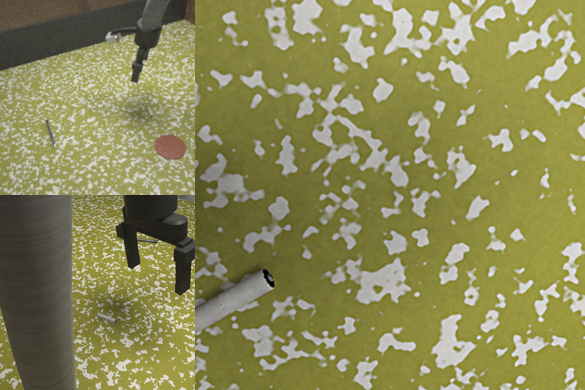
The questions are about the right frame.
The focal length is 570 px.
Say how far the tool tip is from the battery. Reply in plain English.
0.151 m, roughly.
